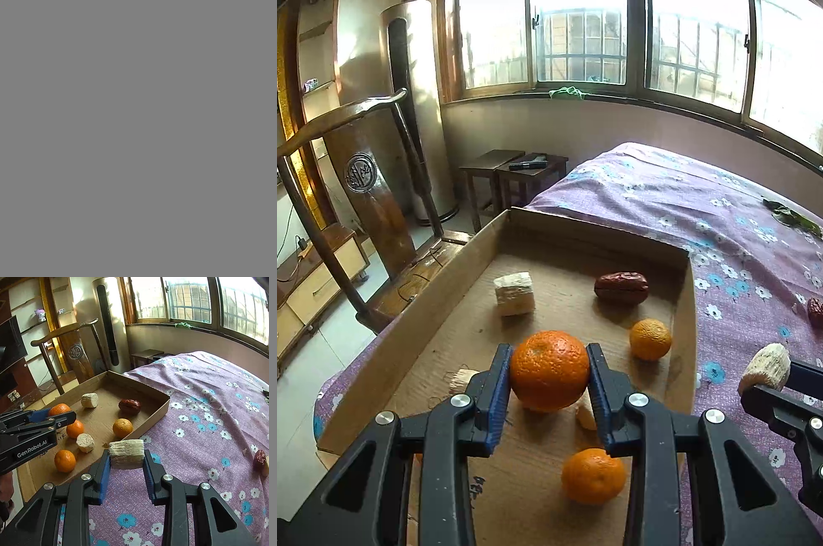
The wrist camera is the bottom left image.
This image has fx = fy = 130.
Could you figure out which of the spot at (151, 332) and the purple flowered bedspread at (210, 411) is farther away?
spot at (151, 332)
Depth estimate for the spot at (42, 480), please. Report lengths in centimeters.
15.2
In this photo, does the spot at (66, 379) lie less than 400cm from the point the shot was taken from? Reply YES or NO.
YES
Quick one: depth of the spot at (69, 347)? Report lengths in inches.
25.2
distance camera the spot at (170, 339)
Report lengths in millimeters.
1354
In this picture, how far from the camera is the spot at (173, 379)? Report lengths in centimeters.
36.7
